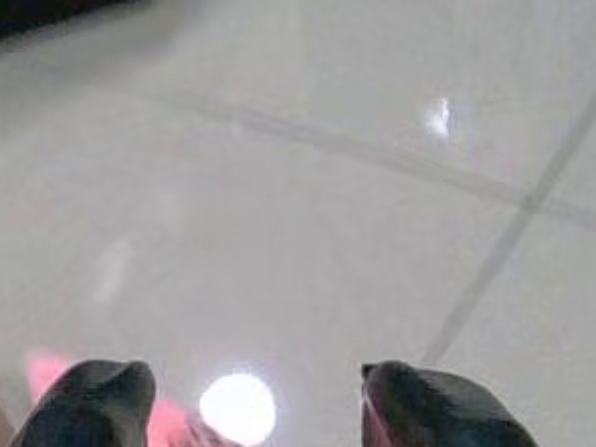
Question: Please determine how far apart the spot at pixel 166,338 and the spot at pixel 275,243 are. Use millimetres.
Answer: 151 mm.

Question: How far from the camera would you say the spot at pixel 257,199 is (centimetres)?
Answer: 87.5 cm.

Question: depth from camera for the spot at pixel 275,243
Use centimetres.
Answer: 83.1 cm.

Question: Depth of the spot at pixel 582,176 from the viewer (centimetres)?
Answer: 86.2 cm.

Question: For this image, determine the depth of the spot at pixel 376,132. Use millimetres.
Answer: 930 mm.

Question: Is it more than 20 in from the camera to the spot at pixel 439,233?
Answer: Yes.

